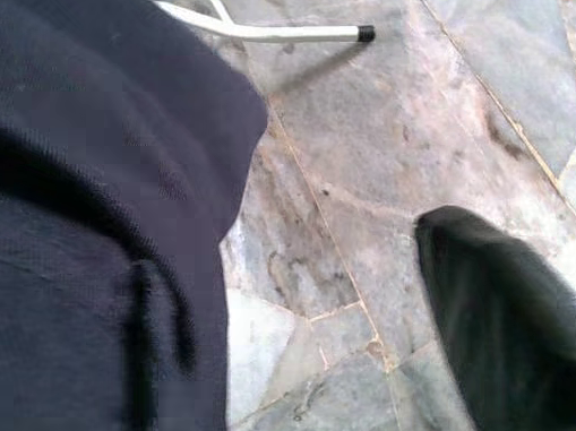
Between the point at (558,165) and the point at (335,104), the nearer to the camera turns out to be the point at (558,165).
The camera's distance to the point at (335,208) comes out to 77.8 cm.
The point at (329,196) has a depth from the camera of 78.6 cm.
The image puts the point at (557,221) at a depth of 65.3 cm.
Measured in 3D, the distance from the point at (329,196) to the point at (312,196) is 3.1 cm.
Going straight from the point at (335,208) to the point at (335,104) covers 19.2 cm.
